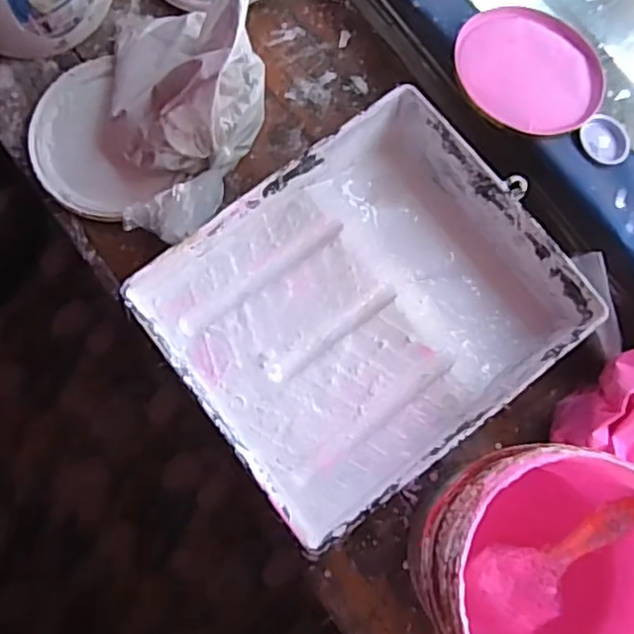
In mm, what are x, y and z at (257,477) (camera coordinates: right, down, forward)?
(-51, 137, 546)

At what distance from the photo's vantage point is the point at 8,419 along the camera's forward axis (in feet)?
4.43

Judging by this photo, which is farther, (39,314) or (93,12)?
(39,314)

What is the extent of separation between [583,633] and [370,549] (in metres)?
0.19

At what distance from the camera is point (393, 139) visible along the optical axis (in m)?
0.67

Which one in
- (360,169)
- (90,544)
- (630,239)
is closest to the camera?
(630,239)

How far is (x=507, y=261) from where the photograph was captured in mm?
639

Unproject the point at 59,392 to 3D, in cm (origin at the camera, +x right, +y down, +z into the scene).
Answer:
(-54.4, 16.0, 136.3)

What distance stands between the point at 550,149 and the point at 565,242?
8.9 centimetres

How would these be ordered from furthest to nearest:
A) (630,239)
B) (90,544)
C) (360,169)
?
(90,544)
(360,169)
(630,239)

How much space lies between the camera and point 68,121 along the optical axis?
67.1 centimetres

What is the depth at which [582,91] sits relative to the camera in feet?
2.04

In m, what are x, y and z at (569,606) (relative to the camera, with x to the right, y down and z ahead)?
(0.220, 0.253, 0.562)

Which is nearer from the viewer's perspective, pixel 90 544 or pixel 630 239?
pixel 630 239

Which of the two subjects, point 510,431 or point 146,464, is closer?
point 510,431

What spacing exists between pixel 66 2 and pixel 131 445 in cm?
90.8

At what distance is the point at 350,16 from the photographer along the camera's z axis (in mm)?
706

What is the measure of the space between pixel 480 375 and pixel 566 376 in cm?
8.6

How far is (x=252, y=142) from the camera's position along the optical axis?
2.214 feet

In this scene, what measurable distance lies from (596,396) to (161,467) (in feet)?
3.12

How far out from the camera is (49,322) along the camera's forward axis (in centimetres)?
137.3

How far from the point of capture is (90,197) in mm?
662

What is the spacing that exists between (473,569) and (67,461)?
1.03m
